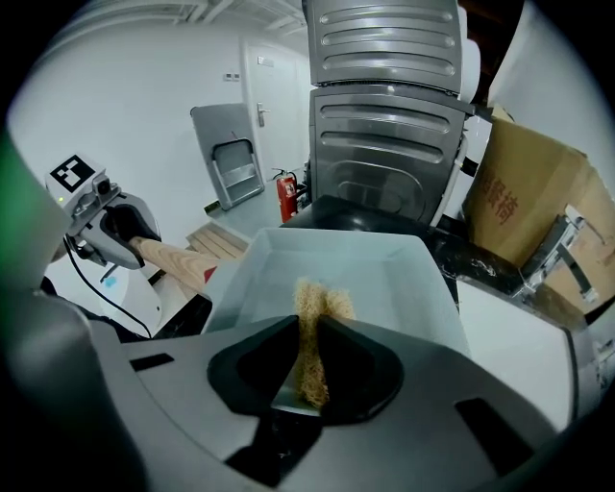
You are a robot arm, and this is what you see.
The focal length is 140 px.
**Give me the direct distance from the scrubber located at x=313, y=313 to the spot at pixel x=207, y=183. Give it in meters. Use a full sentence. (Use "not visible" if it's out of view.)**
The direct distance between the scrubber located at x=313, y=313 and the spot at pixel x=207, y=183 works out to 1.84 meters.

